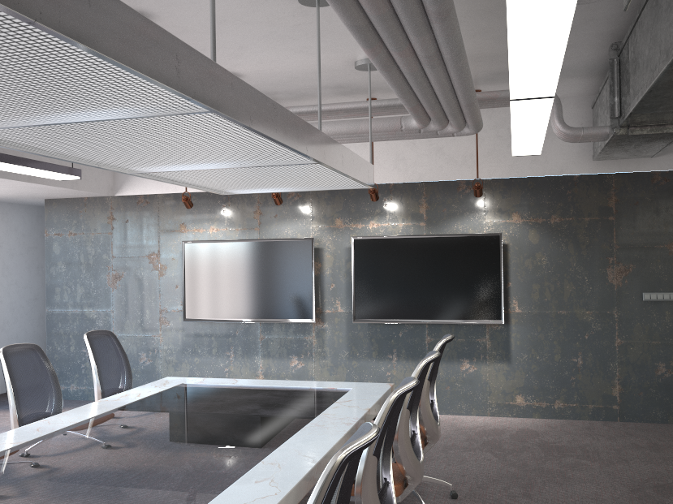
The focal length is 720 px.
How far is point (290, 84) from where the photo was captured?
6.76 metres

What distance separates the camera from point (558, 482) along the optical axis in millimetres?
5437

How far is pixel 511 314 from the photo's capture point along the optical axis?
7673 millimetres

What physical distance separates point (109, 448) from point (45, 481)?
0.56m

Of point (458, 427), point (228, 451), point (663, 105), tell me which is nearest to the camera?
point (228, 451)

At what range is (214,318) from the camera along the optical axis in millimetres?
8353

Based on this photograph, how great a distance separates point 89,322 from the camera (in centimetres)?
889

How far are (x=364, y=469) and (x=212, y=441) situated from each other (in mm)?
1145

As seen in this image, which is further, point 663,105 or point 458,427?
point 458,427

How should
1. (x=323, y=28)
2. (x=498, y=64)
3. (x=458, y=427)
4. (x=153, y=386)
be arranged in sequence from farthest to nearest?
(x=458, y=427) → (x=498, y=64) → (x=153, y=386) → (x=323, y=28)

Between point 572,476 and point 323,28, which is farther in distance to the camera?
point 572,476

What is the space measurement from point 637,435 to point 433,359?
3880 mm

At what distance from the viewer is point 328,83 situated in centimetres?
673

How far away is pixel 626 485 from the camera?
5345 millimetres

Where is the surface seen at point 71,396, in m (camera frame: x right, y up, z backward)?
(-3.32, -1.81, -8.94)

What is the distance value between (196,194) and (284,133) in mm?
5048

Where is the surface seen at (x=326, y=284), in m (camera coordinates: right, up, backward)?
(-0.11, -0.37, -8.16)

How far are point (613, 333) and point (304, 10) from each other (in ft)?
15.5

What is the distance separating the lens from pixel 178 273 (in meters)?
8.61

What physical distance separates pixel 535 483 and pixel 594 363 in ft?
7.96

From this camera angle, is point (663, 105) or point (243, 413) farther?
point (663, 105)

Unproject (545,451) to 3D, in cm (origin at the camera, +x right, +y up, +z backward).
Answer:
(181, -174, -630)

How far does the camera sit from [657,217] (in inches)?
289
